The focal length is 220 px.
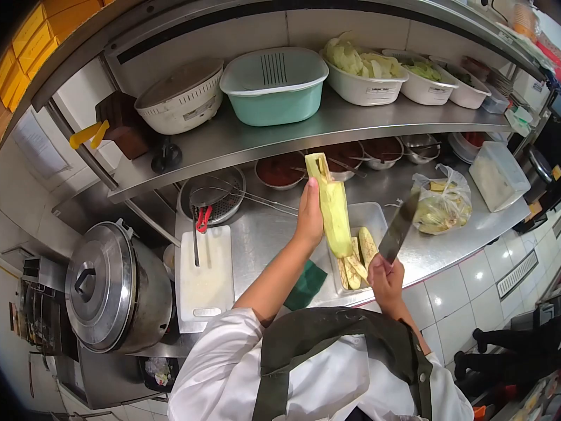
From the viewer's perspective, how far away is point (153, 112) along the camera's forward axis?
1.191ft

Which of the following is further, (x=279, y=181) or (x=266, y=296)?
(x=279, y=181)

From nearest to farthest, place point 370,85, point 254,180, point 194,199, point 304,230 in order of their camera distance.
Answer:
point 304,230 < point 370,85 < point 194,199 < point 254,180

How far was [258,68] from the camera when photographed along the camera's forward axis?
0.50 m

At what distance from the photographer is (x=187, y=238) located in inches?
29.31

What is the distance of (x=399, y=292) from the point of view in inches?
12.04

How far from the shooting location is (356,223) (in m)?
0.68

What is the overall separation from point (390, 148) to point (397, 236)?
0.60m

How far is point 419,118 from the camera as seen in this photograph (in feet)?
1.49

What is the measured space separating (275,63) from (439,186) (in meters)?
0.73

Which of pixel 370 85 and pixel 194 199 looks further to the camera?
pixel 194 199

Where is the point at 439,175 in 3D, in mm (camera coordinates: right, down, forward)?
(707, -162, 769)

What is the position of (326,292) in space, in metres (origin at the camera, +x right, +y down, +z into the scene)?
(0.136, 0.247, 0.608)

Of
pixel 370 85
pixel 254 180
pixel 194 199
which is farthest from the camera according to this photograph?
pixel 254 180

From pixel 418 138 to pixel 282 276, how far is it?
34.93 inches

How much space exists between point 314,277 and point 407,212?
0.42 metres

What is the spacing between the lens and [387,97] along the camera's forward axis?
16.50 inches

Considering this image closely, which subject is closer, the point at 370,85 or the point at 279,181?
the point at 370,85

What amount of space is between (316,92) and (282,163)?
0.36m

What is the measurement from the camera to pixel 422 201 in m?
0.61

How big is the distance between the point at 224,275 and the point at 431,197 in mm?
732

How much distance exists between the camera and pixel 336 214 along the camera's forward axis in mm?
332

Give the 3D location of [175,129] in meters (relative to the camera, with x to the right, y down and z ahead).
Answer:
(-0.237, -0.179, 0.420)
